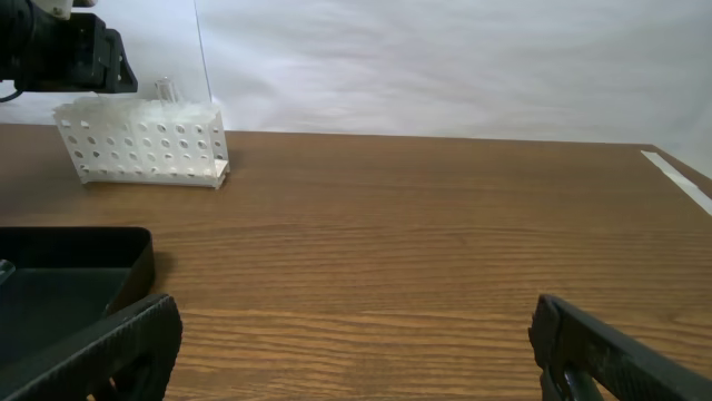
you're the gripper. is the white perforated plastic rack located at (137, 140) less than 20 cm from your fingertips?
no
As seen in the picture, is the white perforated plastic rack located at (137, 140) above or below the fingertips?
above
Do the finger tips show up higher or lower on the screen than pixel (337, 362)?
higher
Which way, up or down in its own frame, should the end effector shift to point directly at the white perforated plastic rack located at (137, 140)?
down
